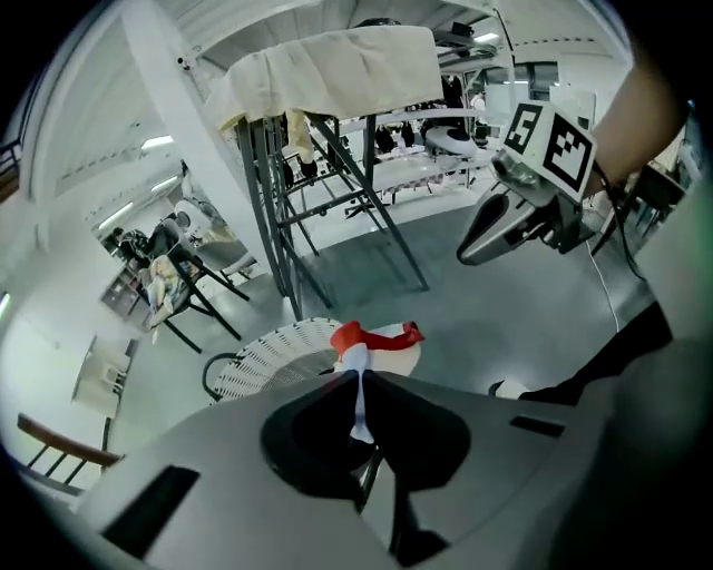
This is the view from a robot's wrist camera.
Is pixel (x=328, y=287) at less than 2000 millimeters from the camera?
yes
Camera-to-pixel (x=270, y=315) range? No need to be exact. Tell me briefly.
The depth is 978 millimeters.
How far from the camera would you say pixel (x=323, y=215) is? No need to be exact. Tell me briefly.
Maybe 434 millimeters.
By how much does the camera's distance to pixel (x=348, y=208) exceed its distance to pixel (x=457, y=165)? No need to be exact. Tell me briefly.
Looks like 1174 millimeters.
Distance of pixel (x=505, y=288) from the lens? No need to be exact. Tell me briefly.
It's 670 millimeters away.
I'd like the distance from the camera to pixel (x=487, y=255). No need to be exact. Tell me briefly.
Around 163 millimeters.
